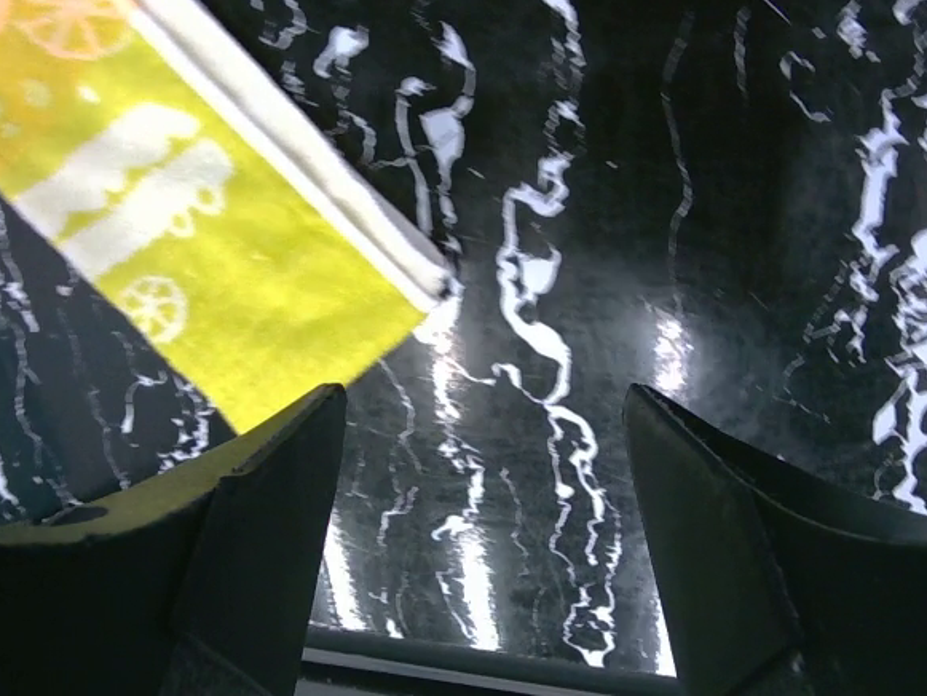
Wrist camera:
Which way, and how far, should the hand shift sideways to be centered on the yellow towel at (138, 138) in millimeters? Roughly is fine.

136 millimetres left

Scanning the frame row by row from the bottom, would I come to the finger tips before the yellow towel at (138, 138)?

yes

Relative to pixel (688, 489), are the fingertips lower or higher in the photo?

higher

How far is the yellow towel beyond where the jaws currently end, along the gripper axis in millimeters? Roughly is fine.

~131 millimetres

